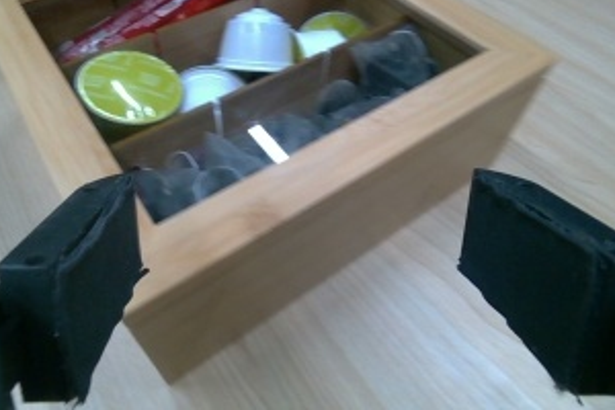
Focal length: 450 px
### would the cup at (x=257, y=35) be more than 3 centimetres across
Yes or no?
Yes.

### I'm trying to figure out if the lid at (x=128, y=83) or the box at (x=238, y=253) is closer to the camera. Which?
The box.

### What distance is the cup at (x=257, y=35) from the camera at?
255 millimetres.

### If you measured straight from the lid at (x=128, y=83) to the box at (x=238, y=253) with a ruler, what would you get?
120 millimetres.

